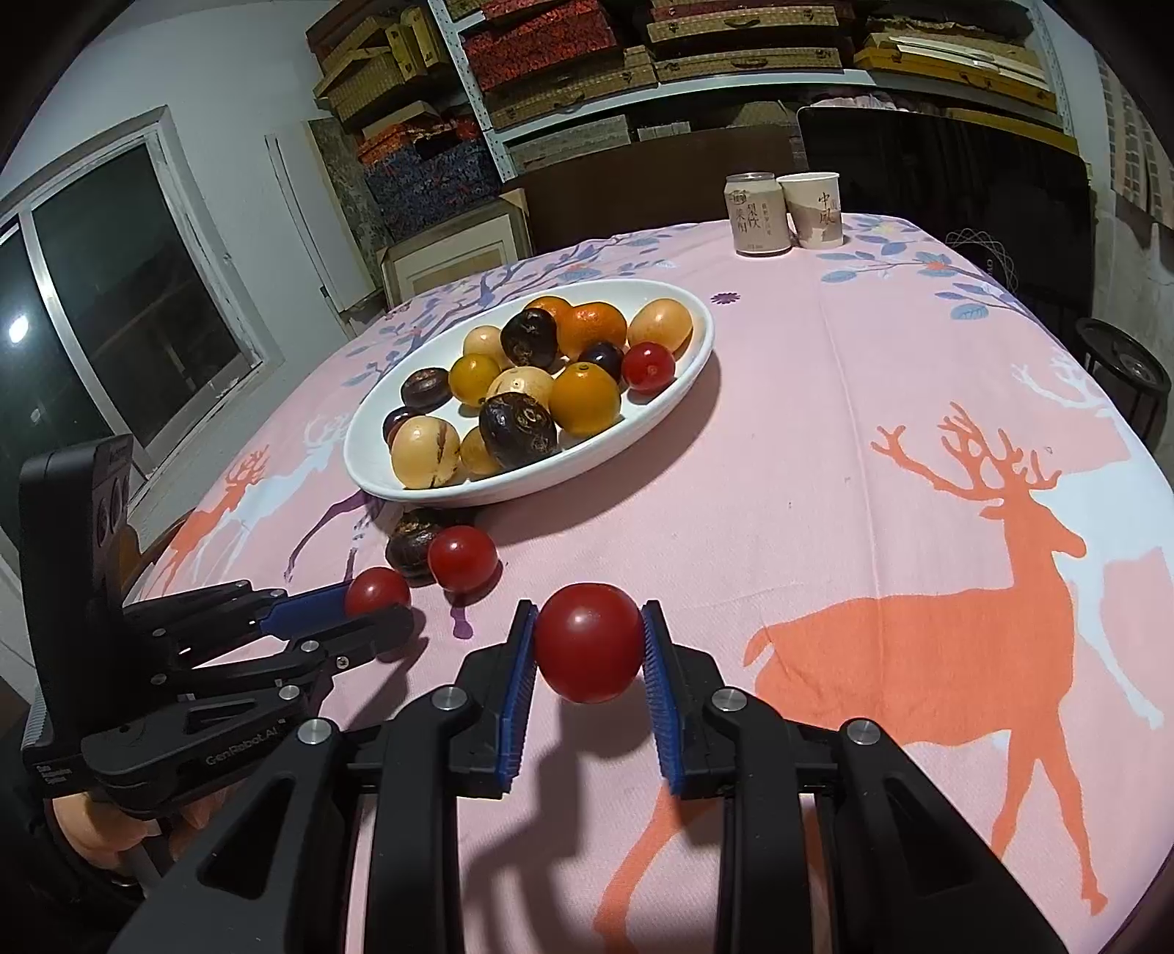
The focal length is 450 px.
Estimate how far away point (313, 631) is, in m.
0.14
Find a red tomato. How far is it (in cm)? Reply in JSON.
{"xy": [588, 630], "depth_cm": 10.4}
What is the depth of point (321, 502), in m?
0.30
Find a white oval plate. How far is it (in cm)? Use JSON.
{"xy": [365, 452], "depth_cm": 27.2}
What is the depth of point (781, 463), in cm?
19.5
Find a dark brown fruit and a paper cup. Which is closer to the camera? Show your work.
Dark brown fruit: pixel (515, 425), depth ≈ 21.2 cm
Paper cup: pixel (813, 194), depth ≈ 34.4 cm
Depths: 21.2 < 34.4
Answer: dark brown fruit
